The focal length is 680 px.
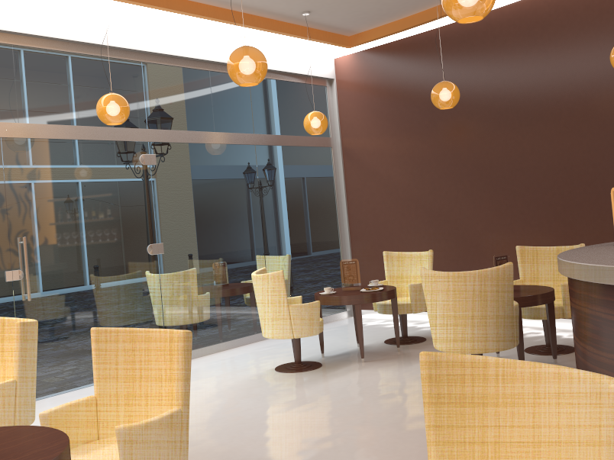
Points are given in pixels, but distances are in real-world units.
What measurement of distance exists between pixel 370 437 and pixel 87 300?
3.58 m

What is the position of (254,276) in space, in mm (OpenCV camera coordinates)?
(-516, 457, 6688)

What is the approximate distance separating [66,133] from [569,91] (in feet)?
17.6

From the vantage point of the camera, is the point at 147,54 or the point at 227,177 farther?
the point at 227,177

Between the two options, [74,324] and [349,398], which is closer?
[349,398]

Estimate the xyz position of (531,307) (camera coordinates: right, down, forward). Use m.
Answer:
(2.12, 0.73, 6.44)

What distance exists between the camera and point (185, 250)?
25.6 ft

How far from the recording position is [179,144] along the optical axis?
7.83 meters

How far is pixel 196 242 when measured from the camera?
7.94 meters

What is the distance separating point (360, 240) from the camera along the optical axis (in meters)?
9.80

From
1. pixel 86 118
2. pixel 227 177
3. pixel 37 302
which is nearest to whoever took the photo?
pixel 37 302

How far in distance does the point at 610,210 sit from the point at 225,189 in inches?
172

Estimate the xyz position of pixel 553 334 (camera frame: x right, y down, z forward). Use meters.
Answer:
(2.20, 0.93, 6.09)

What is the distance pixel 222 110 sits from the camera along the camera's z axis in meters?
8.34

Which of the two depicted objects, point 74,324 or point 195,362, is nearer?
point 74,324

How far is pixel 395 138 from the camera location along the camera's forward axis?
365 inches

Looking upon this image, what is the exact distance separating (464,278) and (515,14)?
4.16m

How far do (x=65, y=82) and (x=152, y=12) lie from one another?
49.5 inches

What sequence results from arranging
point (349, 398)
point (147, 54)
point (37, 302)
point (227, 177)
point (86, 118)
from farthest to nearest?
point (227, 177) > point (147, 54) > point (86, 118) > point (37, 302) > point (349, 398)

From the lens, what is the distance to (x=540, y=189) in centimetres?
781

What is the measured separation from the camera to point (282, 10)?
8012mm

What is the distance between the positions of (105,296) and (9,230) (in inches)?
47.2

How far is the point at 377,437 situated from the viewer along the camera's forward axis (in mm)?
4540
